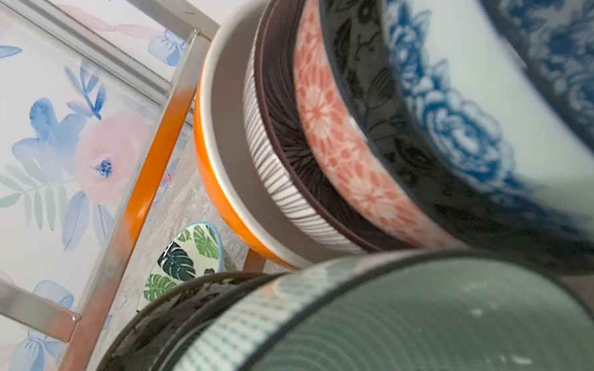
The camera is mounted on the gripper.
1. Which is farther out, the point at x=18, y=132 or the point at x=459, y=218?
The point at x=18, y=132 lies farther out.
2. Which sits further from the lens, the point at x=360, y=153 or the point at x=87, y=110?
The point at x=87, y=110, I'd say.
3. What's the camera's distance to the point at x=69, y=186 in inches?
Around 24 inches.
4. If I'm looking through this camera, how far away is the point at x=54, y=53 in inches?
Estimated at 24 inches.
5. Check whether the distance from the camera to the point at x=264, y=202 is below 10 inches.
yes
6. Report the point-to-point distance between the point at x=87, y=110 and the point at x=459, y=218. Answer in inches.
My estimate is 25 inches.
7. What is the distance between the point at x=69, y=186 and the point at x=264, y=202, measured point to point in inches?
Just about 21 inches.
